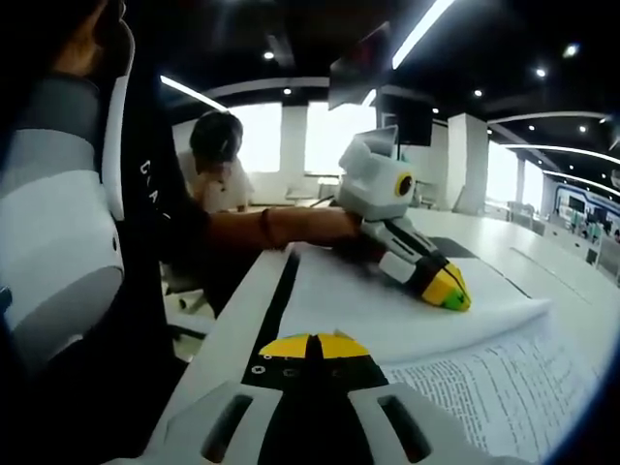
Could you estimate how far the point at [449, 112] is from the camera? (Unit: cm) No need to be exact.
Close to 317 centimetres.
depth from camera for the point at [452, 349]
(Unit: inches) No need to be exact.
4 inches.
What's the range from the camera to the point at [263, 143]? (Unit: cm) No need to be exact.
Looks like 428 centimetres.
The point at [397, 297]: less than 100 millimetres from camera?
No.
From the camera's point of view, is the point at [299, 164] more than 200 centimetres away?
Yes.
